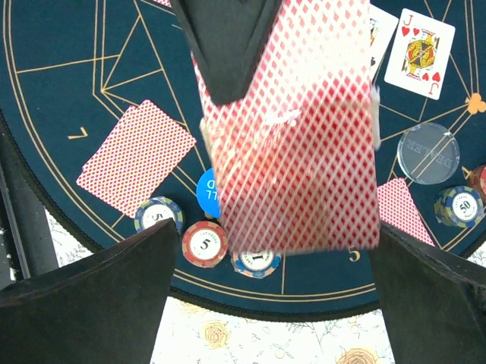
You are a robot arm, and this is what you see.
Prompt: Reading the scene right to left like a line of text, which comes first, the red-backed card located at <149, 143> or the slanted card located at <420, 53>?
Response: the slanted card

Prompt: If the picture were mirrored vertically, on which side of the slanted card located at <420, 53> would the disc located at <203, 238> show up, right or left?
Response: left

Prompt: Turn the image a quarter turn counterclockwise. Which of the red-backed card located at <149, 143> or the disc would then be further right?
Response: the disc

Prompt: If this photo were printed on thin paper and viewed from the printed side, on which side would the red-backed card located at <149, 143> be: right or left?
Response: left

